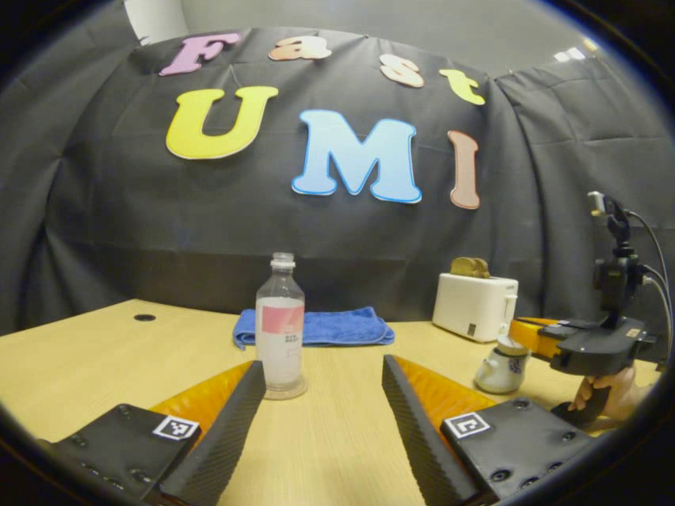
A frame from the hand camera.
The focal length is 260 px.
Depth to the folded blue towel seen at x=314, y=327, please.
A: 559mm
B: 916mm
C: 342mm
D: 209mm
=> A
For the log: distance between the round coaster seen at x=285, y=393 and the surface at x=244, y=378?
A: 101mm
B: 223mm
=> B
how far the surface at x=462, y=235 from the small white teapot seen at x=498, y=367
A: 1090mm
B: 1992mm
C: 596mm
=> C
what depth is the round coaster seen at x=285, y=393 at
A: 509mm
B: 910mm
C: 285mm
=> C
